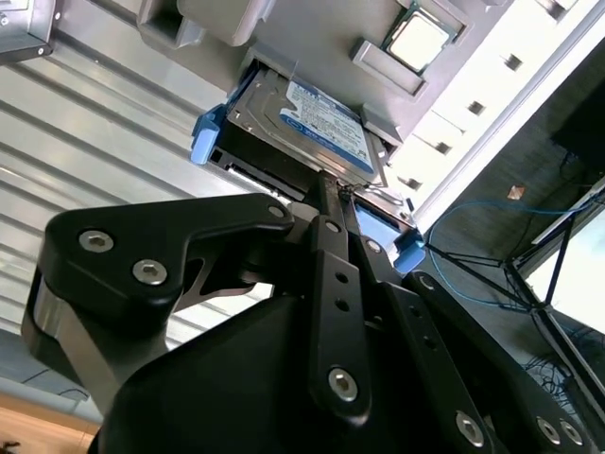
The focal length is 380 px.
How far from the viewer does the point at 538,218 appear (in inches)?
48.52

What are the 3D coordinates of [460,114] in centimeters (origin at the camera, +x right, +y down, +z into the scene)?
(12.9, -8.9, 30.1)

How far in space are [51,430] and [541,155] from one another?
4.857 feet

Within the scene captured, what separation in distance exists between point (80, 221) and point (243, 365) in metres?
0.04

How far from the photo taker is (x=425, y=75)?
27.8cm

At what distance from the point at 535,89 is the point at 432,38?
0.10 meters

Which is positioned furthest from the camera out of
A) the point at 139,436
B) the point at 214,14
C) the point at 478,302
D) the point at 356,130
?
the point at 478,302

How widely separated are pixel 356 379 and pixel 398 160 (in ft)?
0.92

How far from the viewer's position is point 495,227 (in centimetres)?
129.0

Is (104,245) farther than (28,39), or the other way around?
(28,39)

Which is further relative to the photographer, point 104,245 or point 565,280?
point 565,280

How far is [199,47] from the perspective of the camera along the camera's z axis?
0.907 ft

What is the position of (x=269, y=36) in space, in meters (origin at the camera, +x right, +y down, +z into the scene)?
(-0.023, -0.136, 0.269)

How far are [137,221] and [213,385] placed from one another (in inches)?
1.62

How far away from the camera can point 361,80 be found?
0.927 ft

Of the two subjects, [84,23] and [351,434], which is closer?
[351,434]

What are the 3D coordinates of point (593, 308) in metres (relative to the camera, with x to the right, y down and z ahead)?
(0.988, 0.284, 1.253)

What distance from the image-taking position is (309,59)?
0.28 m

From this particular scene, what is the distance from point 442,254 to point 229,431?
1260 mm

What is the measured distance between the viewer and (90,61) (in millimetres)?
289

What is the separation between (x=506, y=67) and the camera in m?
0.28

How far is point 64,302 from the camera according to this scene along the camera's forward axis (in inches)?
2.84

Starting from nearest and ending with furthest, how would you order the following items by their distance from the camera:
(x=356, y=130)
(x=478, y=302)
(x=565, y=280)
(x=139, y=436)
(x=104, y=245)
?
(x=139, y=436), (x=104, y=245), (x=356, y=130), (x=565, y=280), (x=478, y=302)
